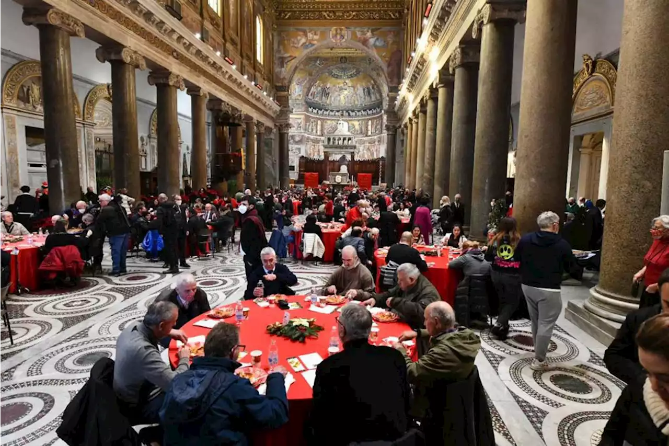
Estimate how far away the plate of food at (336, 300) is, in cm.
386.8
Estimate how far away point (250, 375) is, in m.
2.402
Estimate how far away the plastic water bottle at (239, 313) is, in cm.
338.5
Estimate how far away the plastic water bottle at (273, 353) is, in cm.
257.2
